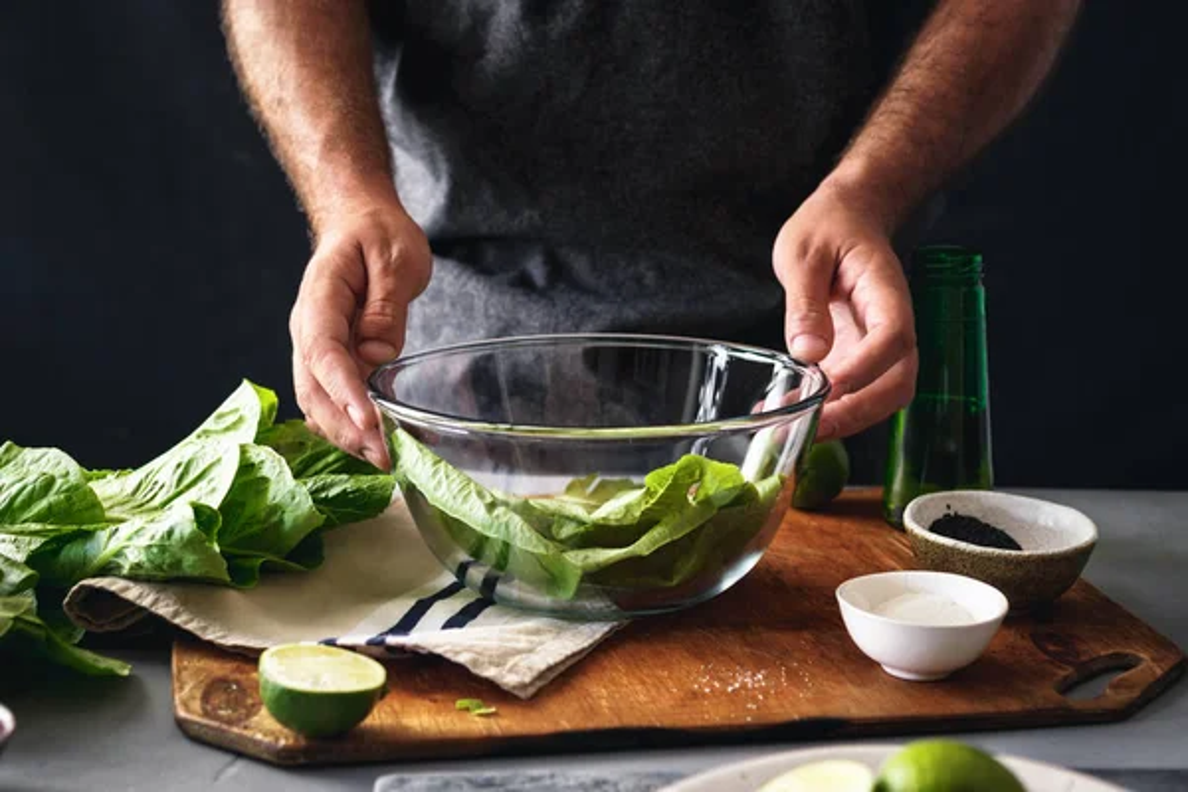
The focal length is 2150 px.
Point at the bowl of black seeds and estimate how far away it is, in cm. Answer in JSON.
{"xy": [1002, 541], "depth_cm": 116.1}
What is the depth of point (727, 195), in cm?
147.6
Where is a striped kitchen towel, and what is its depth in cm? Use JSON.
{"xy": [359, 608], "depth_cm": 114.3}
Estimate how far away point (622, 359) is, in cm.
127.7
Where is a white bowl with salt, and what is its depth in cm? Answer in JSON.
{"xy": [921, 620], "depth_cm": 107.8}
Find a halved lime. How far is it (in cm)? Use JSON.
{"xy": [319, 688], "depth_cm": 97.8}
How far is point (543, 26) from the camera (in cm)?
144.0
